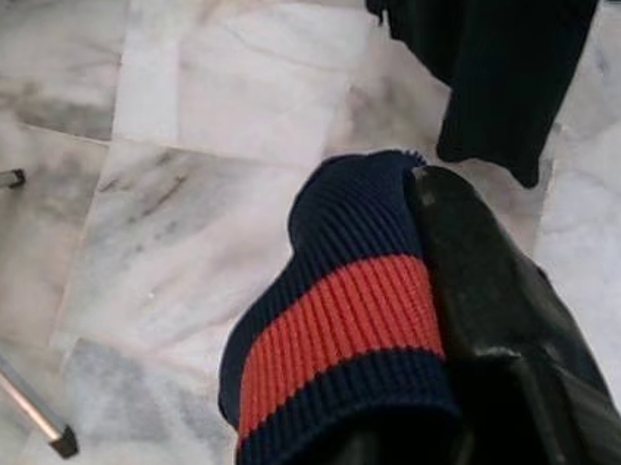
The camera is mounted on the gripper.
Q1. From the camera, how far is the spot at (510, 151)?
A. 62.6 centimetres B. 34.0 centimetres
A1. A

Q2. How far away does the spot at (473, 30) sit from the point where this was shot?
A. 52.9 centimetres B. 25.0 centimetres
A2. A

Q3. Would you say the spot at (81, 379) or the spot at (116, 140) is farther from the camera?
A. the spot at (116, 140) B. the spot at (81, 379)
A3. A

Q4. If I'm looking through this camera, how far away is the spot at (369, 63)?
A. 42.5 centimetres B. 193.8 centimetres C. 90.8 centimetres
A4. C

